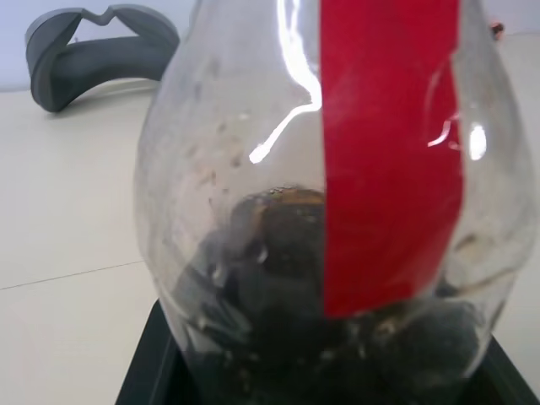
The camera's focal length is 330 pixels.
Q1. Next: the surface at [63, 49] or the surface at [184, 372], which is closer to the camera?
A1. The surface at [184, 372].

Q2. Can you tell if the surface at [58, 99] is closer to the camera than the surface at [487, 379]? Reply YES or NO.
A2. NO.

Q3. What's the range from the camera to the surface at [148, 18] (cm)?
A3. 33.6 cm.

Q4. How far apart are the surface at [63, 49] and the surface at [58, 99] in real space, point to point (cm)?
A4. 5.2 cm.

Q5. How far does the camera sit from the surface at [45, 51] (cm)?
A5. 32.5 cm.

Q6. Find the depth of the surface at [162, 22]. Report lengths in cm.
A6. 33.9 cm.

